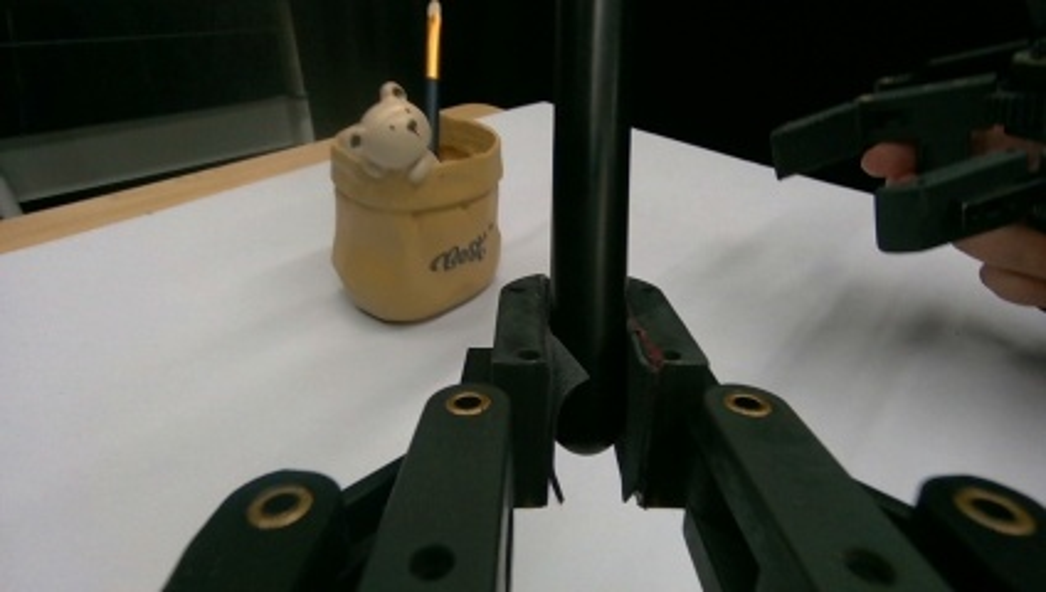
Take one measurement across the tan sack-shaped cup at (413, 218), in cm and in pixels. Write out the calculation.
Real size ≈ 7.4 cm
Edge pixels: (336, 218), (497, 218)
Size in pixels = 497 − 336 = 161 px
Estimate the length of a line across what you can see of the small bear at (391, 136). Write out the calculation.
Real size ≈ 3.1 cm
Edge pixels: (367, 111), (426, 171)
Size in pixels = √((426 − 367)² + (171 − 111)²) = 84 px
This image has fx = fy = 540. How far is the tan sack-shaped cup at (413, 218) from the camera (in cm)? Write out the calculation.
Depth = focal length × real size / size in pixels = 540 × 7.4 / 161 = 24.8 cm
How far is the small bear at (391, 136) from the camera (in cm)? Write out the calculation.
Depth = focal length × real size / size in pixels = 540 × 3.1 / 84 = 19.9 cm
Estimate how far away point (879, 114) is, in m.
0.231
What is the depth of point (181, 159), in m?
1.510
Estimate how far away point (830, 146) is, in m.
0.244
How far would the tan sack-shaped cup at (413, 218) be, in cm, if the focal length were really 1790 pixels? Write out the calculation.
Depth = focal length × real size / size in pixels = 1790 × 7.4 / 161 = 82.3 cm
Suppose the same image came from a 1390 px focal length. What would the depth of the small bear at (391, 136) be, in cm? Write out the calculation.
Depth = focal length × real size / size in pixels = 1390 × 3.1 / 84 = 51.3 cm
